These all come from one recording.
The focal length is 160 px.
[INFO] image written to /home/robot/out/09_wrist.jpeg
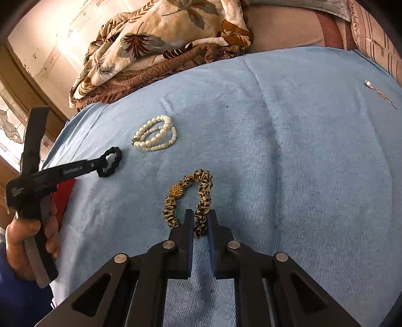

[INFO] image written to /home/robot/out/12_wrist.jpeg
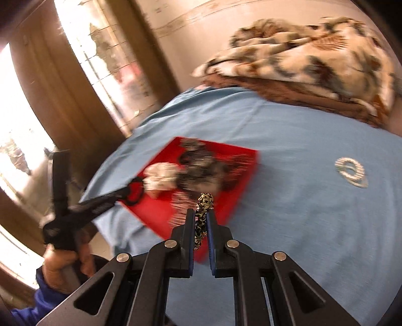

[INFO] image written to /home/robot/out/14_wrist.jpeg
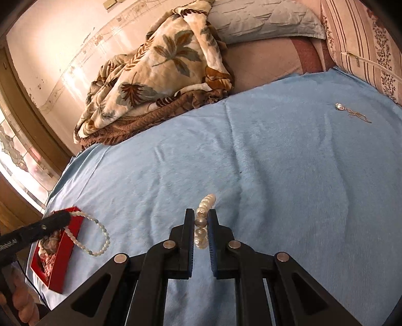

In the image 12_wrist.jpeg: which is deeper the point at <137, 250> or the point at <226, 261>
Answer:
the point at <137, 250>
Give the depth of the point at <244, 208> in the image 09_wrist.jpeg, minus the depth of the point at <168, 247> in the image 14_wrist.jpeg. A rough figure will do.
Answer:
48 mm
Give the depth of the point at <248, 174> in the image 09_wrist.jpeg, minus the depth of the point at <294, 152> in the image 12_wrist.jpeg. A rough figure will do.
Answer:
-159 mm
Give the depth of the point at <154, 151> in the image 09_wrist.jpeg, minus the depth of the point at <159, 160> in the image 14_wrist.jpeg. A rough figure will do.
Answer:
-125 mm
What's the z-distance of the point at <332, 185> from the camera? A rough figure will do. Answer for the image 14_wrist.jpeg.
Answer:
137 mm
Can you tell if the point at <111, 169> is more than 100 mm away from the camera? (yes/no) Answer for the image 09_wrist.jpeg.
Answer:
yes
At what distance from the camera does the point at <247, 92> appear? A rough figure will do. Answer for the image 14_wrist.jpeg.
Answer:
408 mm
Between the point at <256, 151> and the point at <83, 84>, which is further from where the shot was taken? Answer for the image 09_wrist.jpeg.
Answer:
the point at <83, 84>
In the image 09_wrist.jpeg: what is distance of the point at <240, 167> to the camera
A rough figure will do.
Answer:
144 mm
